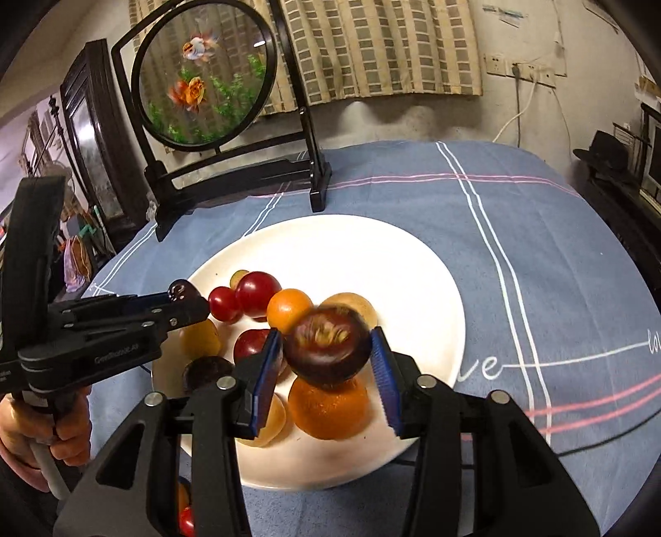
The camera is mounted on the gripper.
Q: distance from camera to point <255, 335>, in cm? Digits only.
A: 16.2
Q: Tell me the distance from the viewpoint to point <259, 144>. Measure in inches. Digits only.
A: 14.6
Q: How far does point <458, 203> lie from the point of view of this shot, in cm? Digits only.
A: 27.8
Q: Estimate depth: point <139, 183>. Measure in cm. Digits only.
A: 120.5
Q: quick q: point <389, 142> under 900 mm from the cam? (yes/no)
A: Yes
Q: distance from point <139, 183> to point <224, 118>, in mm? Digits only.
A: 1354
